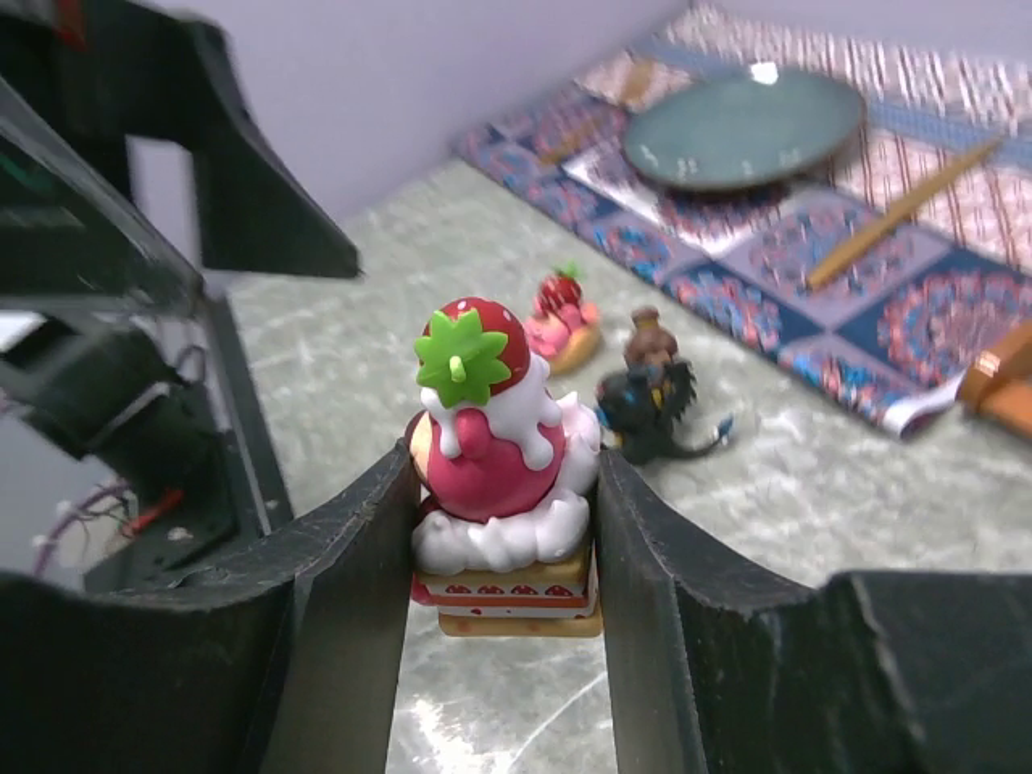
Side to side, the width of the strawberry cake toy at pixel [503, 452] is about four centimetres.
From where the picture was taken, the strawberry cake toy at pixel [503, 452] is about twelve centimetres away.
